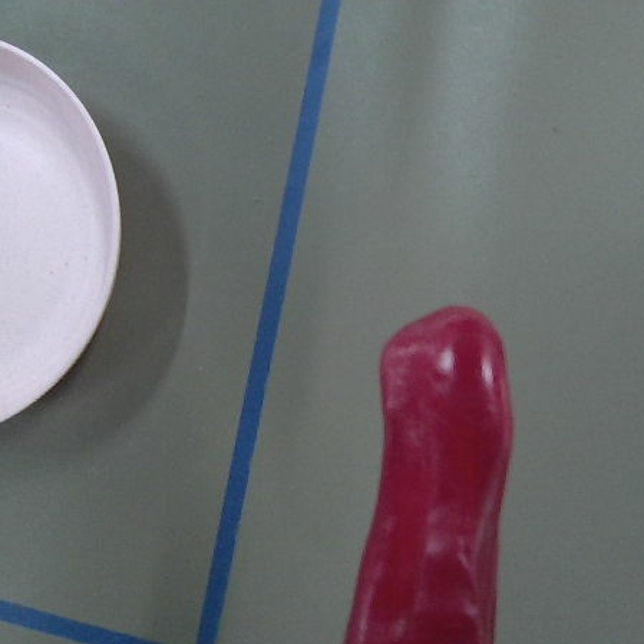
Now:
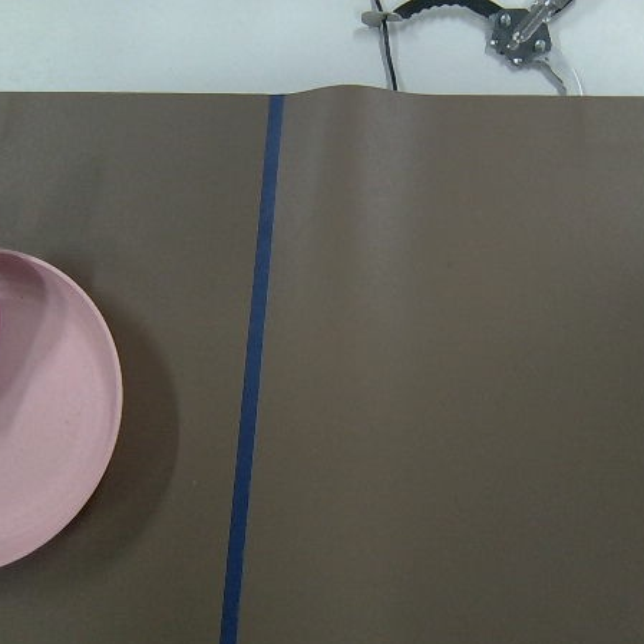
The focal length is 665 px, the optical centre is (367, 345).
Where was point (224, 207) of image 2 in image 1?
[273, 17]
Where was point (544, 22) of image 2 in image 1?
out of view
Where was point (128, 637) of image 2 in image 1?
[105, 538]
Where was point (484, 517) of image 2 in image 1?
[557, 456]
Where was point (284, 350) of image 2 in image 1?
[330, 215]
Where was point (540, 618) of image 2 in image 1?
[609, 588]
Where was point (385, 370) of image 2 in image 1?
[456, 256]
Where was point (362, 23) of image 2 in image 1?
out of view
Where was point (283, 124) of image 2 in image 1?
out of view
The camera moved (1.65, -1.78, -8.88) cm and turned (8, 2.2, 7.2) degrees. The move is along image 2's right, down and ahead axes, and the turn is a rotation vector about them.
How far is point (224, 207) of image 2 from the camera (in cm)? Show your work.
Match in image 1: (273, 17)
Lens distortion: small
Without the rotation = (273, 17) rotated by (-8, -2.2, -7.2) degrees = (220, 139)
Disparity in y = 139 - 207 = -68 px
Pixels from centre = 139 - 345 = -206 px
Depth = (focal length * move down - pixels from centre * move ahead) / disparity = (665 * (-1.78) - (-206) * (-8.88)) / (-68) = (-1183.7 - 1829.28) / (-68) = -3012.98 / (-68) = 44.3 cm
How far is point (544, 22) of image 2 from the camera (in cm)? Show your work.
Match in image 1: out of view, so can't triangulate
Depth by eye ~ 53.8 cm
